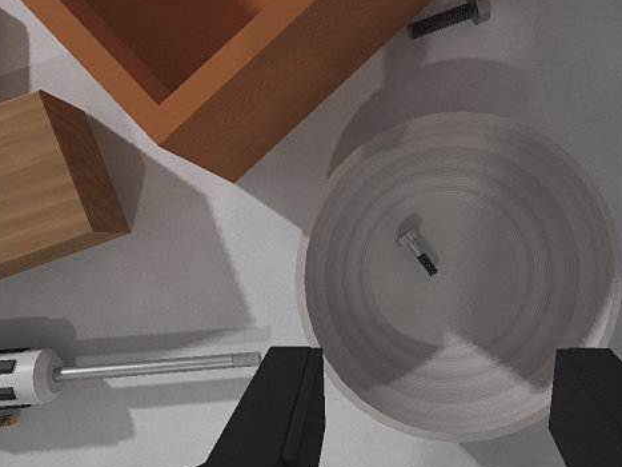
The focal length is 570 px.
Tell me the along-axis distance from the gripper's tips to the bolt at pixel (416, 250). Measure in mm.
107 mm or so.
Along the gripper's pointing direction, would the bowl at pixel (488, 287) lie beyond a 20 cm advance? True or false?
false
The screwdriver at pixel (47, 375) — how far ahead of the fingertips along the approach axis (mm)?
Looks like 81 mm.
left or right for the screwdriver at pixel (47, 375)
Confirmed: left.
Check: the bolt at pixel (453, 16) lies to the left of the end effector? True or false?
false
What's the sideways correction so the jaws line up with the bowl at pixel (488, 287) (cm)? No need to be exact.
Probably 3 cm to the right.
